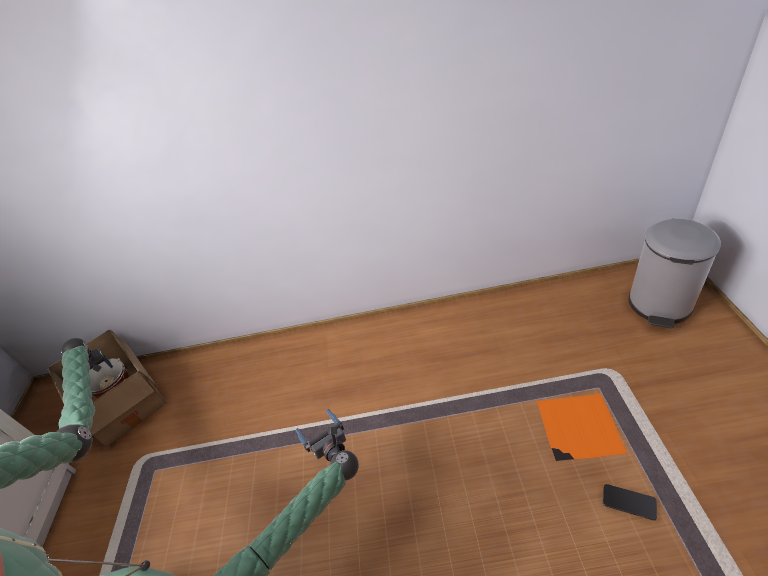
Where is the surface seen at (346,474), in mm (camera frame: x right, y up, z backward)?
(-114, -565, -1397)

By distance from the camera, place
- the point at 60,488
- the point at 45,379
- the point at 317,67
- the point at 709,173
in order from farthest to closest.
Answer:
the point at 45,379 → the point at 709,173 → the point at 60,488 → the point at 317,67

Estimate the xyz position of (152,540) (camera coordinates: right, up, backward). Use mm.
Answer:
(-814, -887, -1620)

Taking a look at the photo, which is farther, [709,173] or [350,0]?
[709,173]

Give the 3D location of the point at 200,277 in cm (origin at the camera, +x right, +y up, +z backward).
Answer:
(-79.6, 4.6, -199.9)

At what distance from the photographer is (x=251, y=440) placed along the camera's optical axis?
184.7 centimetres

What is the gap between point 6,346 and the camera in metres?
2.15

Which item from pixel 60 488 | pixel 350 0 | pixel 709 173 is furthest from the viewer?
pixel 709 173

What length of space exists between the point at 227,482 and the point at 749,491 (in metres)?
1.75

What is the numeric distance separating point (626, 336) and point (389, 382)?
3.300 ft

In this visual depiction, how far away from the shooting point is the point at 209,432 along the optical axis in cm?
191.1

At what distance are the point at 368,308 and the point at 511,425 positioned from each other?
0.86m

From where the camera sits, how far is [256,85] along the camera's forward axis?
149.9 centimetres

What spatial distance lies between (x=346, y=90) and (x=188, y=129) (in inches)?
21.84

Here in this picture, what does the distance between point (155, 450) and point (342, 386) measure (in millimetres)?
803

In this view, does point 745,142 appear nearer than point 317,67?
No

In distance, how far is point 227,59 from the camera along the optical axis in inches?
56.66

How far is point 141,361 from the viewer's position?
227.7 centimetres

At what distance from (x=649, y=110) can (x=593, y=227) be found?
0.52m

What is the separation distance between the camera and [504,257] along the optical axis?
6.924 feet

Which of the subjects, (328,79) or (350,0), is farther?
(328,79)

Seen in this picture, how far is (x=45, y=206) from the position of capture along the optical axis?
1701 mm

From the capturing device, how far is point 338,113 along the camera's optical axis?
1.59 meters
